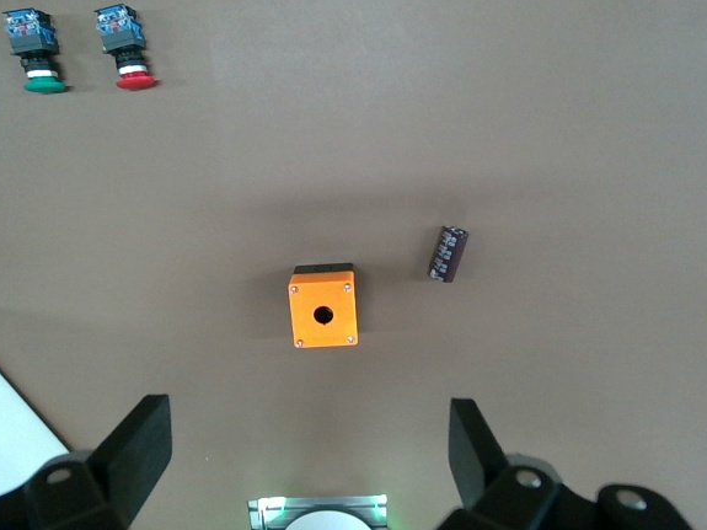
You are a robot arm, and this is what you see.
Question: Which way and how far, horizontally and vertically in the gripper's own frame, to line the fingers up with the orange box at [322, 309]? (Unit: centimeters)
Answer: left by 1.2 cm, then down by 6.6 cm

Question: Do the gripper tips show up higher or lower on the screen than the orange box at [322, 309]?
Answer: lower

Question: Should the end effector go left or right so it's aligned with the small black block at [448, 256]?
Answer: right

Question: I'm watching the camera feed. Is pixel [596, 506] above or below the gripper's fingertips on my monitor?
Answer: below

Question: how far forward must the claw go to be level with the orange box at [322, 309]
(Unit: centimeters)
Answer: about 37.1 cm

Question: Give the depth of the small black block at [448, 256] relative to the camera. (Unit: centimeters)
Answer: about 54.7 cm

